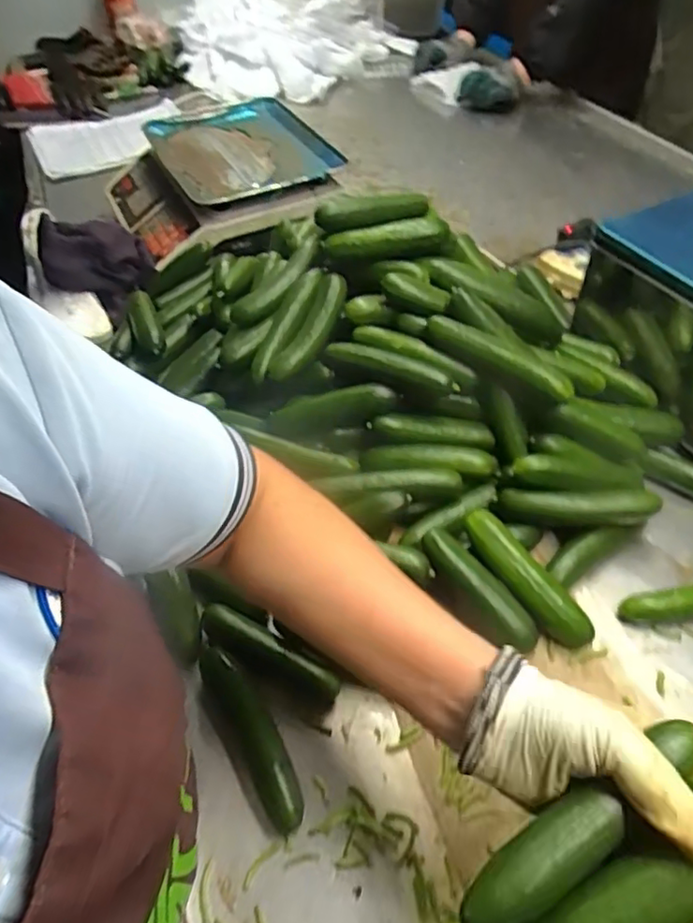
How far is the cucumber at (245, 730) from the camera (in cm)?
45.2
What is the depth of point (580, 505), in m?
0.527
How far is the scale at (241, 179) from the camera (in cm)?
93.3
